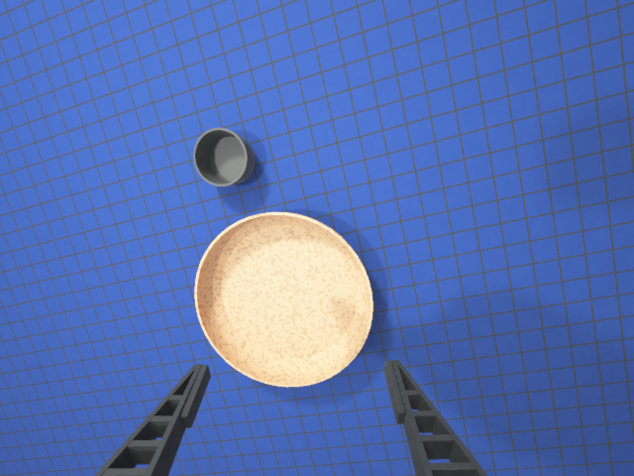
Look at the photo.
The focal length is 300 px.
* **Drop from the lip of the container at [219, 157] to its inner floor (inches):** 0.6
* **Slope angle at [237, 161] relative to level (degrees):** 0
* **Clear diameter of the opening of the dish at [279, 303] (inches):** 4.3
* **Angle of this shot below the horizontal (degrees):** 77
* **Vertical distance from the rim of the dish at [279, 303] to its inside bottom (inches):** 0.7
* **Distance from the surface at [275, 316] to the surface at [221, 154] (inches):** 4.4
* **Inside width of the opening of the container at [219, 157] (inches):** 1.2
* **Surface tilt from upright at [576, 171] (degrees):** 90
